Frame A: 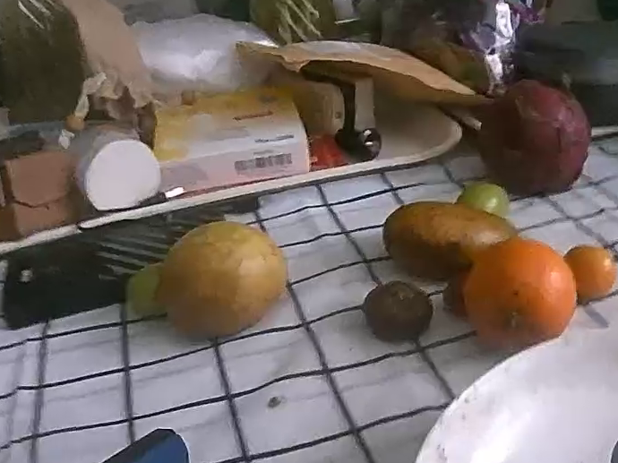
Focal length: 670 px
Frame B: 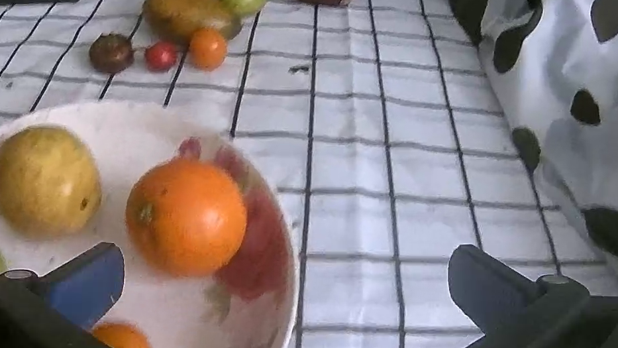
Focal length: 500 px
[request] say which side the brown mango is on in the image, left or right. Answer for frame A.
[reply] right
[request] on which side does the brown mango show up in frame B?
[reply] left
